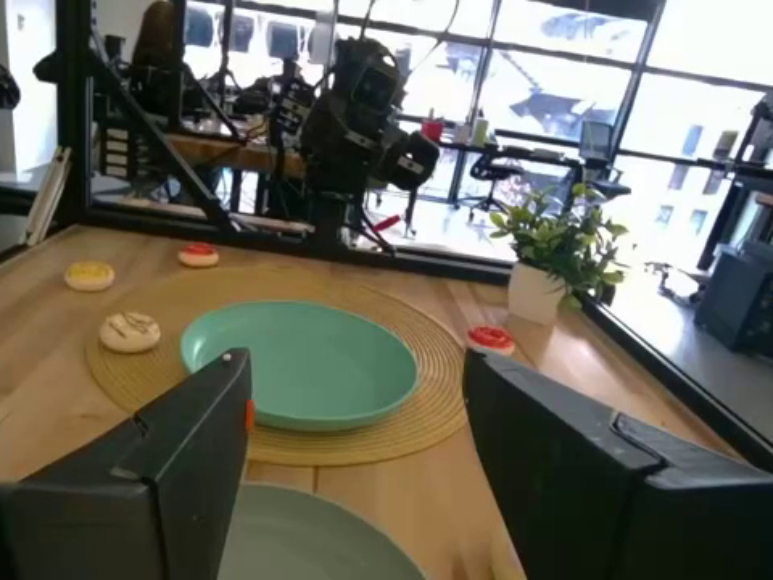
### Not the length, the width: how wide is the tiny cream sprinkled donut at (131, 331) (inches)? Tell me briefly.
The estimated width of the tiny cream sprinkled donut at (131, 331) is 2 in.

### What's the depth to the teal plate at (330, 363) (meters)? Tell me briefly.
The camera sees the teal plate at (330, 363) at a depth of 0.47 m.

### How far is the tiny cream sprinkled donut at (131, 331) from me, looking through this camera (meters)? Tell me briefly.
The tiny cream sprinkled donut at (131, 331) sits 0.46 m from the camera.

